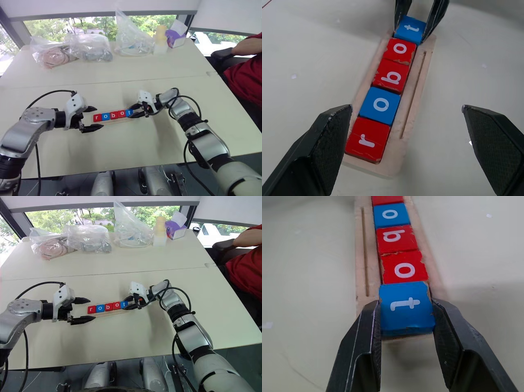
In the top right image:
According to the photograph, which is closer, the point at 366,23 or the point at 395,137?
the point at 395,137

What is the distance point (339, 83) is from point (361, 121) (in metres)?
0.053

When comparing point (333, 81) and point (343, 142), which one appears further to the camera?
point (333, 81)

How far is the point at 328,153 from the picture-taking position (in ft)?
0.221

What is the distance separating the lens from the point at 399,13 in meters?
0.180

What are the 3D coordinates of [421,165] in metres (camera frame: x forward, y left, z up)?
(0.133, -0.024, -0.055)

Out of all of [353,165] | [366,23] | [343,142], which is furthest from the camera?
[366,23]

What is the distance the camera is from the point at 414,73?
16.8cm

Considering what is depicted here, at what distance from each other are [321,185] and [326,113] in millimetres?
30

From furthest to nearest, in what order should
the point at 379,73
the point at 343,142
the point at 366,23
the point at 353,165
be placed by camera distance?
the point at 366,23
the point at 379,73
the point at 353,165
the point at 343,142

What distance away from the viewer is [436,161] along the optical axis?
135mm

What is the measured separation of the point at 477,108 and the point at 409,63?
0.094 metres

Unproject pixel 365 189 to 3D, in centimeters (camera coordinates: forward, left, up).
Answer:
(12.3, 2.1, -7.0)

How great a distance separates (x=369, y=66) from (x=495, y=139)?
0.140 m

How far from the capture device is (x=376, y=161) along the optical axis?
0.128 m

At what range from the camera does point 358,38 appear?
0.194 metres

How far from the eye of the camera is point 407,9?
0.612ft

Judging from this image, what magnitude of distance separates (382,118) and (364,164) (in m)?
0.040

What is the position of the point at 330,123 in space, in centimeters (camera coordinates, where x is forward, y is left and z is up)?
(7.0, 2.7, -1.1)

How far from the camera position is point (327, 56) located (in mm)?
181

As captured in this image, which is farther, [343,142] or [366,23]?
[366,23]

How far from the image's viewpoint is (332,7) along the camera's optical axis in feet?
0.692
